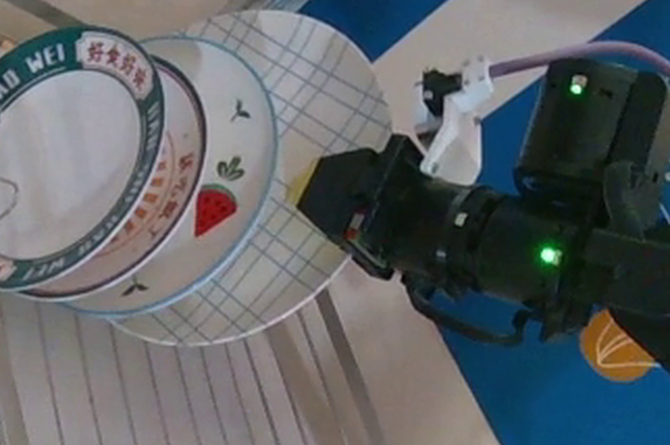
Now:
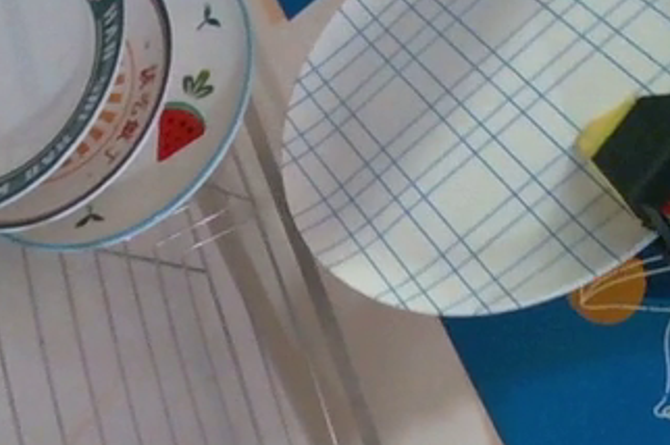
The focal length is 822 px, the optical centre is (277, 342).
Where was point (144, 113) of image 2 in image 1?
[183, 194]
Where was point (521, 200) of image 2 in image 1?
hidden
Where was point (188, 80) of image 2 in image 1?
[222, 165]
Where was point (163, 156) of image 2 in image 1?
[199, 232]
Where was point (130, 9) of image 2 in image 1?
[170, 105]
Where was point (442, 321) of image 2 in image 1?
[468, 385]
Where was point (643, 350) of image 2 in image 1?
[660, 405]
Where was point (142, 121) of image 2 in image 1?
[181, 202]
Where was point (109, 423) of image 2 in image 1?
out of view
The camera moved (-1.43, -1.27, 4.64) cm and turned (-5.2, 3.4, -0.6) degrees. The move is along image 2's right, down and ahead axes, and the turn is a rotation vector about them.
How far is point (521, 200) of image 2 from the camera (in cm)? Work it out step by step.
In image 1: hidden, so can't triangulate
Depth ≈ 42.1 cm
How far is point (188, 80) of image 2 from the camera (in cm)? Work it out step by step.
In image 1: (222, 165)
Lens distortion: small
Corrected for the turn = (222, 165) rotated by (5.2, -3.4, 0.6) degrees = (173, 83)
Disparity in x = 173 − 188 = -15 px
Pixels from centre = 173 − 277 = -104 px
Depth = (focal length × move right − pixels from centre × move ahead) / disparity = (822 × (-1.43) − (-104) × 4.64) / (-15) = (-1175.46 − (-482.56)) / (-15) = -692.9 / (-15) = 46.2 cm
